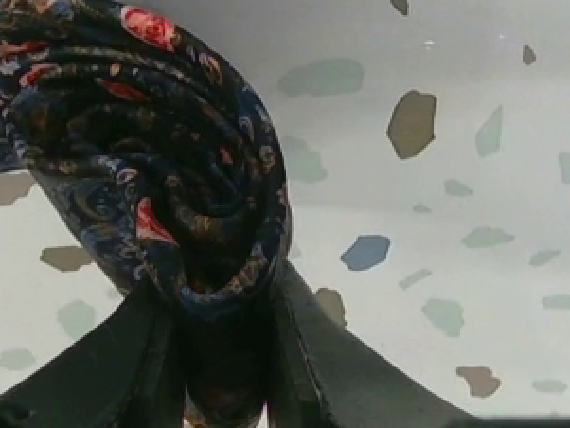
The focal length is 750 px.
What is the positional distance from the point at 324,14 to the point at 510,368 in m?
0.144

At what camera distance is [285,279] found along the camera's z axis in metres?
0.130

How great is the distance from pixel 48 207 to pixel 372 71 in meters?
0.100

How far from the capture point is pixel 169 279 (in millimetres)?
125

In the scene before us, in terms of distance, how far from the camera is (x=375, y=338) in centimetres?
24.8

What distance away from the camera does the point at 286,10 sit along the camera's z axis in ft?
0.571

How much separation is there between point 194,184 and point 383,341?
0.408 feet

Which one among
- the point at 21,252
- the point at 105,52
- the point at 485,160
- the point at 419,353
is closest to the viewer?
the point at 105,52

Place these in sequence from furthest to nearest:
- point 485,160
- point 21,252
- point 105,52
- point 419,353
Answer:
point 419,353 → point 21,252 → point 485,160 → point 105,52

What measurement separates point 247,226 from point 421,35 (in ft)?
0.237

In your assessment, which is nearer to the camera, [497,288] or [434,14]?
[434,14]

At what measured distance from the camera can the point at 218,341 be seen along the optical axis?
0.126 m

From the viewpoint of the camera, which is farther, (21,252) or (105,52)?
(21,252)

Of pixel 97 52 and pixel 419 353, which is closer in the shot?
pixel 97 52

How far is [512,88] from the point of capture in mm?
188

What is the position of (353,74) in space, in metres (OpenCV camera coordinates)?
(0.017, -0.035, 0.185)

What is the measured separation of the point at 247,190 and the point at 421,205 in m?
0.083

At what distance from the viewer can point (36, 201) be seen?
0.694 feet

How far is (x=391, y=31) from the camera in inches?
7.01

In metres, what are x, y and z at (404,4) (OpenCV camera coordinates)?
(0.028, -0.049, 0.174)

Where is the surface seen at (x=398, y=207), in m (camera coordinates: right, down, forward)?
(0.032, -0.002, 0.213)

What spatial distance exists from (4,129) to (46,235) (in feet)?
0.182

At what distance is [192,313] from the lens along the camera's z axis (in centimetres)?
11.9
